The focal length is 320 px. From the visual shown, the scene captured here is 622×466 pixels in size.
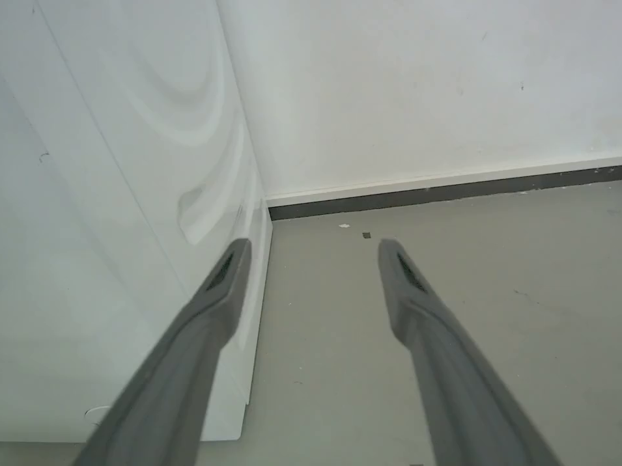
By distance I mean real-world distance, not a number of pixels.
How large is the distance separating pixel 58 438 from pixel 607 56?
114.0 cm

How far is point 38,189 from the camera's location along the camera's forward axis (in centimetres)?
17.6

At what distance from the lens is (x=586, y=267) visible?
57.9 cm

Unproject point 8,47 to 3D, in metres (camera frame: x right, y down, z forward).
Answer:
(-0.148, -0.091, 0.146)

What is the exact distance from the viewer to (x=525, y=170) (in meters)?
0.737

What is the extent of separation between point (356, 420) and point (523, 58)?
28.05 inches

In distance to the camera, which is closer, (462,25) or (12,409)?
(12,409)

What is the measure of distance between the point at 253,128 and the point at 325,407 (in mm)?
548

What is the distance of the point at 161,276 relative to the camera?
0.265 m

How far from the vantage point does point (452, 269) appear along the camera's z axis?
2.046 feet

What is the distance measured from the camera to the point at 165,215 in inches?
11.17

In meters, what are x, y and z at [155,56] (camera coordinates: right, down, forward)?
(-0.148, -0.168, 0.296)

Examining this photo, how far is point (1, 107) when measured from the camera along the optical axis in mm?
149

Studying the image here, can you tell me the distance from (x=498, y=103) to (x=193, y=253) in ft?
2.210

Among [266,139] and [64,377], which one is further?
[266,139]

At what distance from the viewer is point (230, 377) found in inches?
15.45

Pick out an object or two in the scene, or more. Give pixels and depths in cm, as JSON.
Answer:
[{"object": "dark skirting board", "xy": [479, 188], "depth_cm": 77.0}, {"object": "washing machine", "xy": [56, 213], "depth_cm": 18.6}]

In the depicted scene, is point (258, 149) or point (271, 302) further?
point (258, 149)
